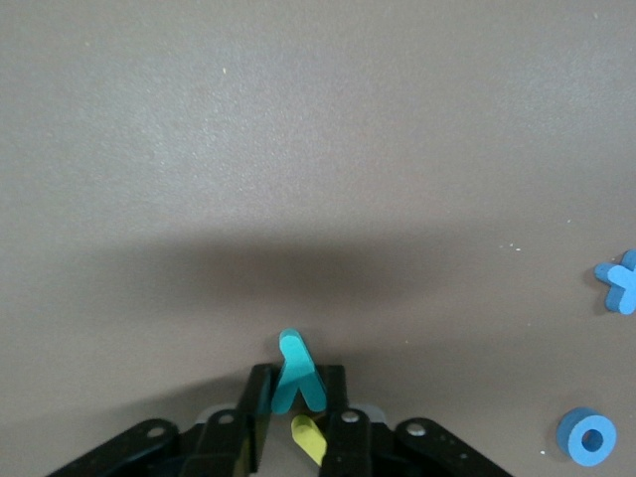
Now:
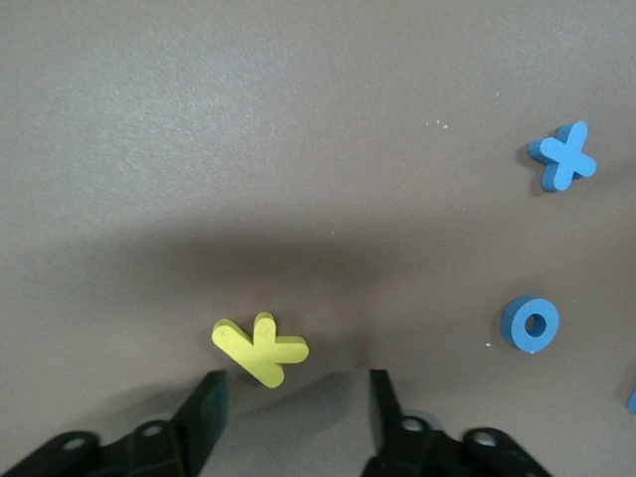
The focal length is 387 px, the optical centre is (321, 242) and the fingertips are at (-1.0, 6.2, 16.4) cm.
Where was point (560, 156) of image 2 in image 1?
[627, 283]
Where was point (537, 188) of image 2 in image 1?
[600, 307]
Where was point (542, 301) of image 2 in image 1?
[600, 418]
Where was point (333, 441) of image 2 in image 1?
out of view
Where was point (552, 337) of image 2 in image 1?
[608, 453]
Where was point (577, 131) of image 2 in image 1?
out of view
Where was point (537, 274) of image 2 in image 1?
[595, 389]
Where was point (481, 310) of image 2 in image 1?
[537, 418]
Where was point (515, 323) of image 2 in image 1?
[572, 436]
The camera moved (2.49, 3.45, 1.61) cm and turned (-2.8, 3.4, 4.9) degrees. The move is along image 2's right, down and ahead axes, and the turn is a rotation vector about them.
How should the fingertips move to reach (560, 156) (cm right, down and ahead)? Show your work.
Match in image 1: (627, 283)
Lens distortion: small
With the camera's turn undone = (627, 283) rotated by (2.8, -3.4, -4.9) degrees = (592, 239)
Shift in y = 239 - 156 = 83 px
Pixels from centre = 239 - 242 = -3 px
Depth = (focal length · move down - pixels from centre · move ahead) / shift = (387 · 3.45 - (-3) · 1.61) / 83 = (1335.15 - (-4.83)) / 83 = 1339.98 / 83 = 16.1 cm
Right of the camera ≈ 10.1 cm
Down from the camera ≈ -3.6 cm
Offset = (right, down, depth) - fingertips = (10.1, -3.6, 16.1) - (-1.0, 6.2, 16.4) = (11.1, -9.8, -0.3) cm
Is that point where the fingertips would close? no
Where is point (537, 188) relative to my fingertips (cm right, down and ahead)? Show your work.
Match in image 1: (600, 307)
Lens distortion: small
With the camera's turn undone = (600, 307) rotated by (2.8, -3.4, -4.9) degrees = (569, 264)
Shift in y = 264 - 188 = 76 px
Pixels from centre = 264 - 242 = 22 px
Depth = (focal length · move down - pixels from centre · move ahead) / shift = (387 · 3.45 - 22 · 1.61) / 76 = (1335.15 - 35.42) / 76 = 1299.73 / 76 = 17.1 cm
Right of the camera ≈ 9.7 cm
Down from the camera ≈ -2.4 cm
Offset = (right, down, depth) - fingertips = (9.7, -2.4, 17.1) - (-1.0, 6.2, 16.4) = (10.7, -8.6, 0.7) cm
Is that point where the fingertips would close? no
